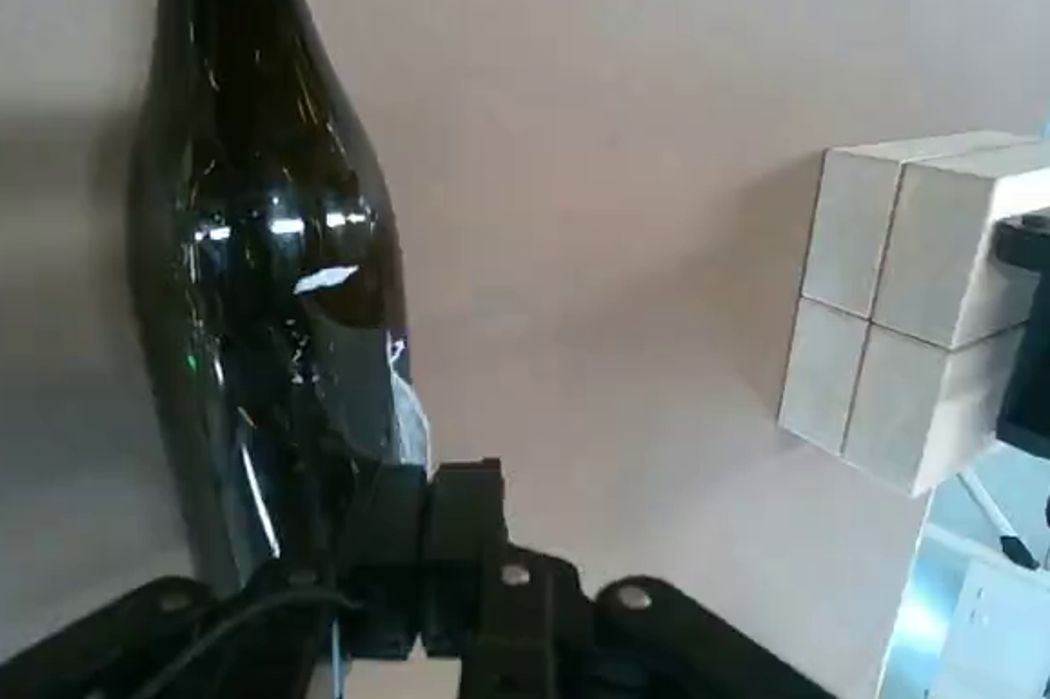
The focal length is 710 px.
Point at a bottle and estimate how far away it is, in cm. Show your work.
Location: (262, 240)
Edges: (130, 222), (381, 182)
Span in pixels = sqrt((381 - 130)^2 + (222 - 182)^2) = 254 px
True span ≈ 7.4 cm
Depth = focal length * true span / span in pixels = 710 * 7.4 / 254 = 20.7 cm
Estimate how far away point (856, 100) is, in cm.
43.9
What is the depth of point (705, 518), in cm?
49.3
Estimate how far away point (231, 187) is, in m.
0.19
